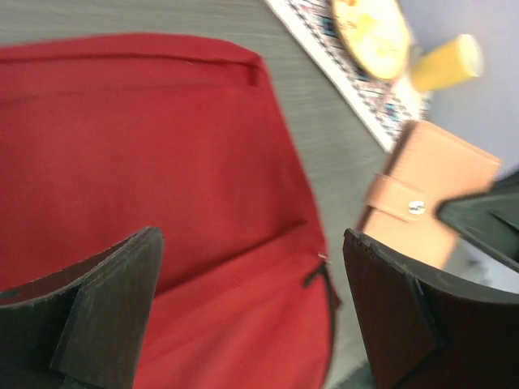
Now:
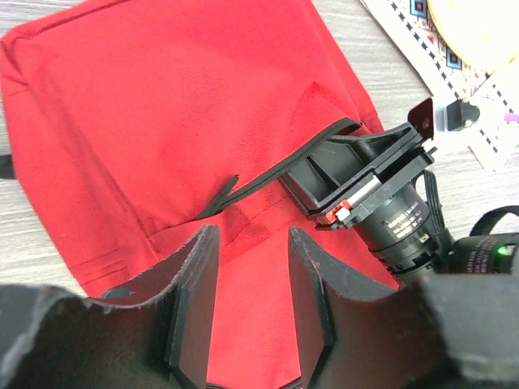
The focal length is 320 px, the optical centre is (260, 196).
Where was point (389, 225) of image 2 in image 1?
hidden
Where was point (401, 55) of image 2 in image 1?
[319, 71]
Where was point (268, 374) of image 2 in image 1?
out of view
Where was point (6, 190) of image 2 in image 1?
out of view
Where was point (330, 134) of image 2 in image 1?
moved
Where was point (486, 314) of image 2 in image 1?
on the gripper
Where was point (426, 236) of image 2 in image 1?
hidden
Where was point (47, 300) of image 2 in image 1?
on the gripper
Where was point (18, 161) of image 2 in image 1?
out of view
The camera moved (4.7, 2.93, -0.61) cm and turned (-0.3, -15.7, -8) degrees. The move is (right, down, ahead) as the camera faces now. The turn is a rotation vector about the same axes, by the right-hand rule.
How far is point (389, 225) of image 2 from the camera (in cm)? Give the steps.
Match in image 1: hidden, so can't triangulate
Depth ≈ 23.2 cm
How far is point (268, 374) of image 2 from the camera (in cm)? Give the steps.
Match in image 1: out of view, so can't triangulate
Depth ≈ 30.2 cm
